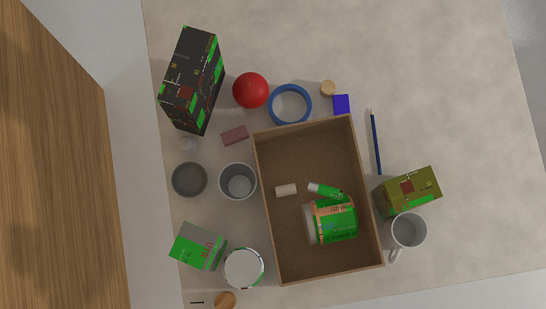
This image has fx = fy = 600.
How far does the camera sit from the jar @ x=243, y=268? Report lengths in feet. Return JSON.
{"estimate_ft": 3.6}
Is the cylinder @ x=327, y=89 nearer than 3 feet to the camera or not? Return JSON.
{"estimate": false}
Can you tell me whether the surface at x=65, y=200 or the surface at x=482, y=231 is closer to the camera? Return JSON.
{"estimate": "surface at x=482, y=231"}
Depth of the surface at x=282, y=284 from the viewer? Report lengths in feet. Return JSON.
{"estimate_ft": 3.7}
